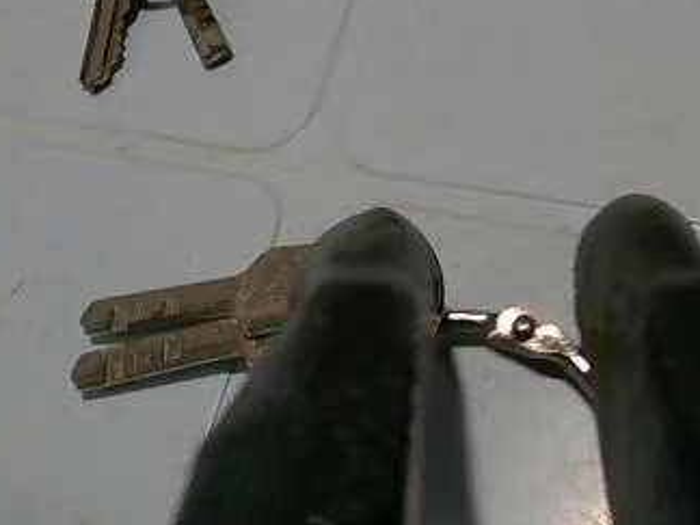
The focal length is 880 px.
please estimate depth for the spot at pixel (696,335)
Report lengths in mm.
81 mm
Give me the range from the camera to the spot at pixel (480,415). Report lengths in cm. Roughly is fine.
10 cm
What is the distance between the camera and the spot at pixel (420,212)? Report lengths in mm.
124 mm
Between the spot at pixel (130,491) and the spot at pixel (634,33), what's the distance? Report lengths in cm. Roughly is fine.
10 cm
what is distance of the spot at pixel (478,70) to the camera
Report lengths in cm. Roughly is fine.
14 cm
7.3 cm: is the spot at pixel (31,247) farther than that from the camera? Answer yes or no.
yes
